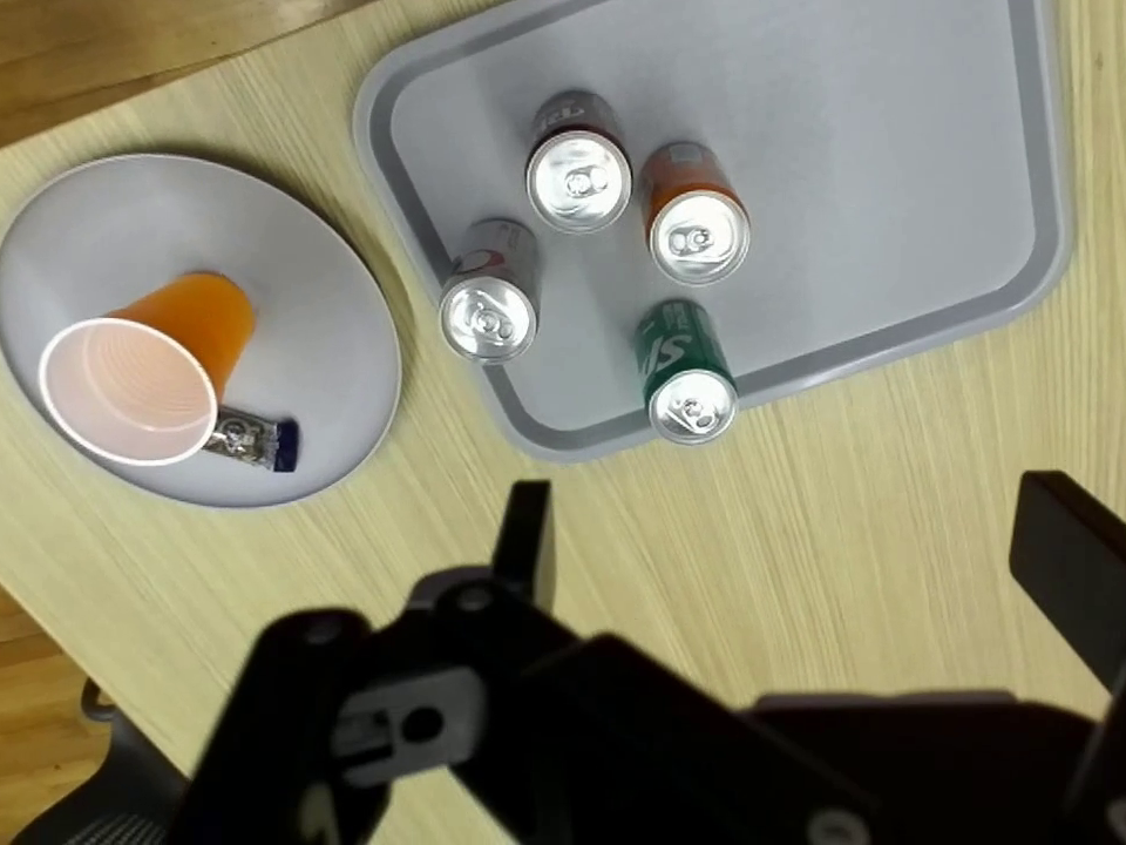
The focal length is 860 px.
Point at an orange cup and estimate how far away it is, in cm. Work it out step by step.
Position in the image: (138, 365)
Opposite edges: (127, 307), (191, 454)
Apparent size = √((191 − 127)² + (454 − 307)²) = 160 px
Actual size ≈ 9.0 cm
Depth = focal length × actual size ÷ apparent size = 860 × 9.0 ÷ 160 = 48.4 cm
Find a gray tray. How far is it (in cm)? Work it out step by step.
Position in the image: (874, 109)
Opposite edges: (416, 273), (1057, 64)
Apparent size = √((1057 − 416)² + (273 − 64)²) = 674 px
Actual size ≈ 41.4 cm
Depth = focal length × actual size ÷ apparent size = 860 × 41.4 ÷ 674 = 52.8 cm
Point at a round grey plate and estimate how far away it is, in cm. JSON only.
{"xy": [143, 218], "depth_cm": 54.5}
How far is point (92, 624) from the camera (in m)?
0.717
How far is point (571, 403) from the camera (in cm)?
62.9
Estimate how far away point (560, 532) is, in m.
0.692
